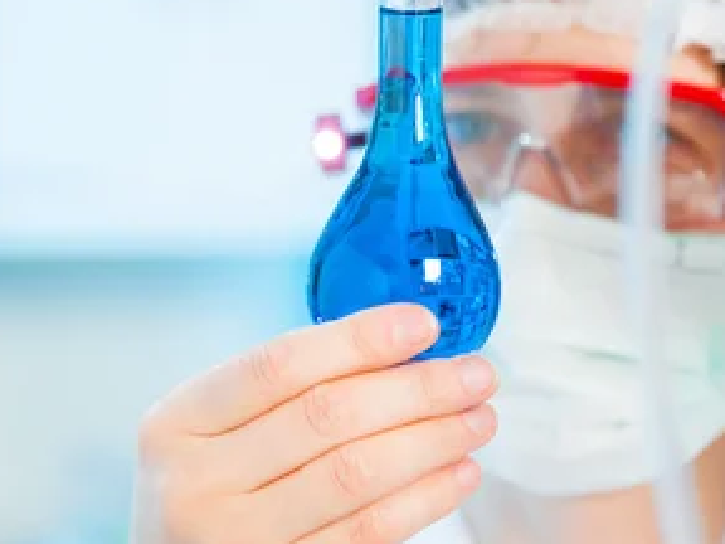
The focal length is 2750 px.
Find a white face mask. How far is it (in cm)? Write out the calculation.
Position in the image: (602, 348)
Edges: (545, 494), (668, 235)
Size in the image = √((668 − 545)² + (494 − 235)²) = 287 px
True size ≈ 11.3 cm
Depth = focal length × true size ÷ size in the image = 2750 × 11.3 ÷ 287 = 108.3 cm
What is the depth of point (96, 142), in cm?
189.8
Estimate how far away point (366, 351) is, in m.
0.85
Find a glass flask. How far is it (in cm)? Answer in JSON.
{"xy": [409, 180], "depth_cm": 82.1}
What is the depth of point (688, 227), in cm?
107.6
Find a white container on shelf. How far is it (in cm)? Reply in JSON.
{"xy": [169, 34], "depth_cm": 187.1}
